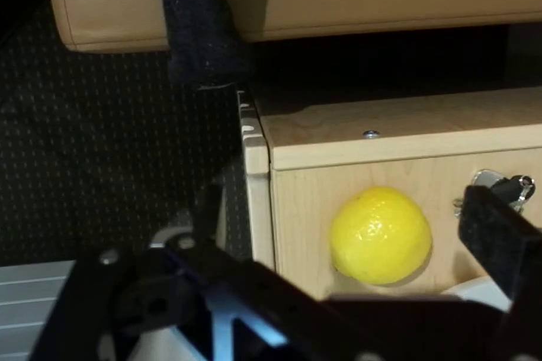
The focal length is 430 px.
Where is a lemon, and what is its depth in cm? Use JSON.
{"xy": [381, 238], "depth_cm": 29.9}
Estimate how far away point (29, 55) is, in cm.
104.6
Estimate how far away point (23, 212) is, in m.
1.143
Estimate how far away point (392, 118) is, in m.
0.402
